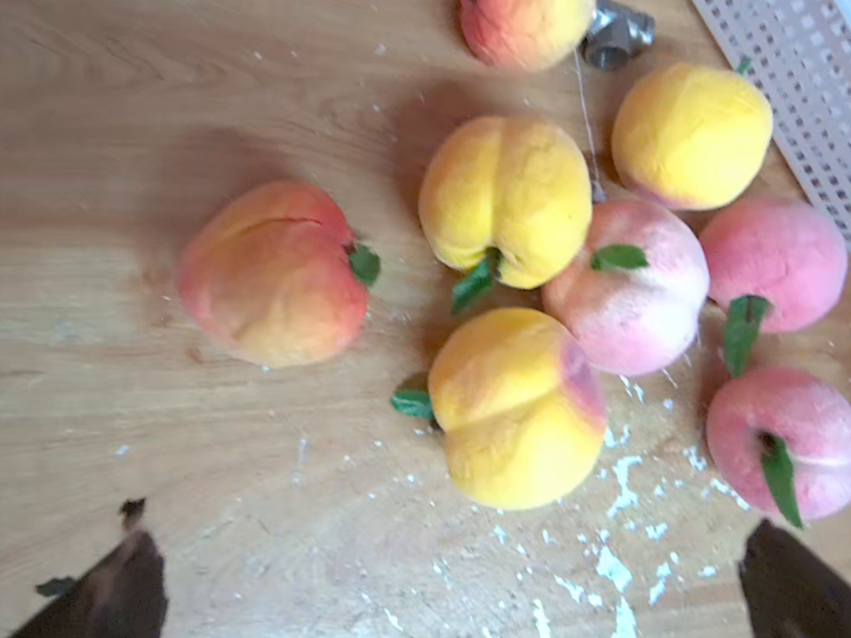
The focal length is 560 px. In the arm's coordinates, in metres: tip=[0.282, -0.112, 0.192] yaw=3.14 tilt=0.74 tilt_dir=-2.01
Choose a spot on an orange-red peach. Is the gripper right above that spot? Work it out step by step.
Orange-red peach: pixel (273, 293)
Spot straight below the gripper: (299, 434)
Error right in the image: about -0.019 m
Error up in the image: about 0.054 m
Image right, in the arm's axes = (cos(yaw), sin(yaw)) = (cos(3.14), sin(3.14)) = (-1.000, 0.002)
Image up, in the arm's axes = (-sin(yaw), cos(yaw)) = (-0.002, -1.000)
Move = error right * image right + error up * image up = -0.019 * (-1.000, 0.002) + 0.054 * (-0.002, -1.000) = (0.019, -0.054) m
Goal = tip + move = (0.282, -0.112) + (0.019, -0.054) = (0.301, -0.166) m
Distance to move = sqrt(0.019^2 + (-0.054)^2) = 0.057 m
Lined up (within 0.02 m)? 0.057 >= 0.02, so no
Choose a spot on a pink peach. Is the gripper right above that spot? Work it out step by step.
Pink peach: pixel (776, 400)
Spot straight below the gripper: (299, 434)
Error right in the image: about 0.238 m
Error up in the image: about 0.010 m
Image right, in the arm's axes = (cos(yaw), sin(yaw)) = (cos(3.14), sin(3.14)) = (-1.000, 0.002)
Image up, in the arm's axes = (-sin(yaw), cos(yaw)) = (-0.002, -1.000)
Move = error right * image right + error up * image up = 0.238 * (-1.000, 0.002) + 0.010 * (-0.002, -1.000) = (-0.238, -0.010) m
Goal = tip + move = (0.282, -0.112) + (-0.238, -0.010) = (0.044, -0.122) m
Distance to move = sqrt((-0.238)^2 + (-0.010)^2) = 0.238 m
Lined up (within 0.02 m)? 0.238 >= 0.02, so no
